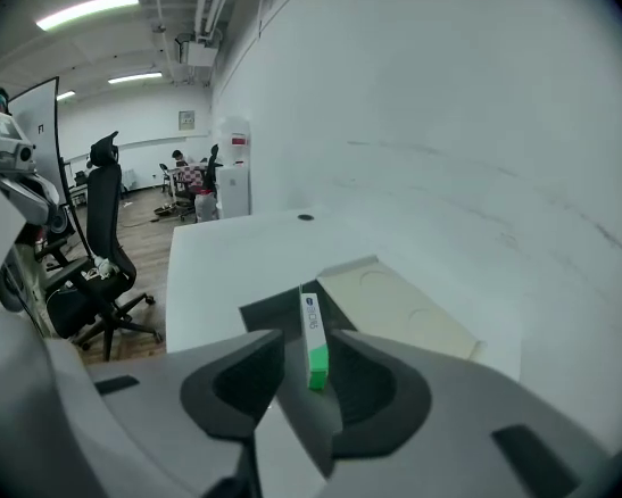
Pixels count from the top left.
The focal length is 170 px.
Is the slim white-and-green cardboard bandage box located at x=309, y=323 out past 10 cm from the camera? yep
Is point x=167, y=262 out past 70 cm from the camera? yep
Is point x=420, y=137 out past 23 cm from the camera? yep
Is point x=425, y=229 out past 20 cm from the camera? yep
Is point x=375, y=396 out past 2 cm from the camera? yep
Is point x=278, y=102 out past 40 cm from the camera? yep
What distance separates point x=197, y=159 from the camera? Round it. 406 cm
